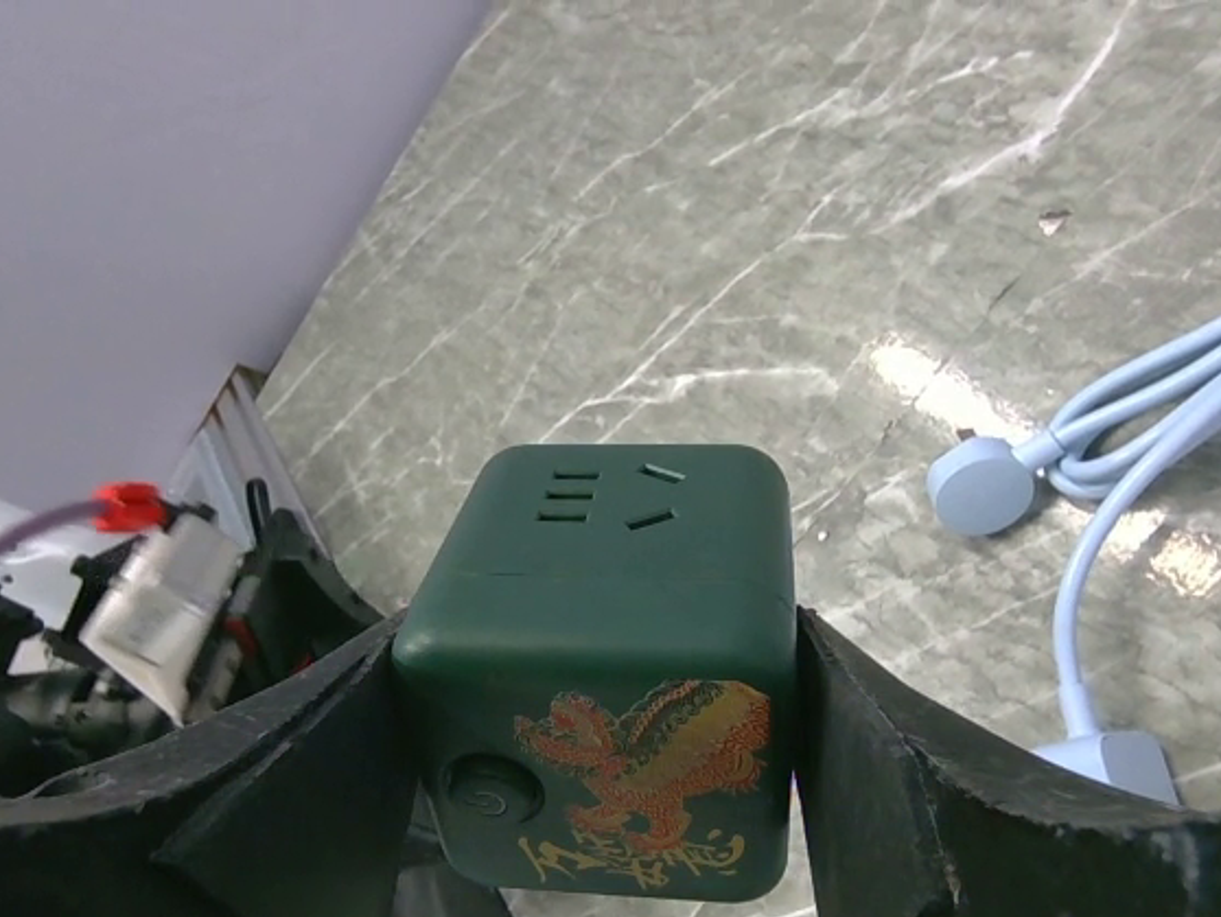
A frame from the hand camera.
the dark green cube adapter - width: 5.3 cm
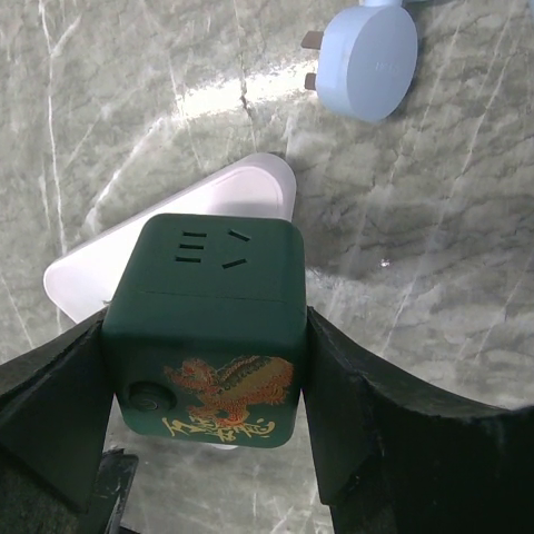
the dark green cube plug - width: 5.4 cm
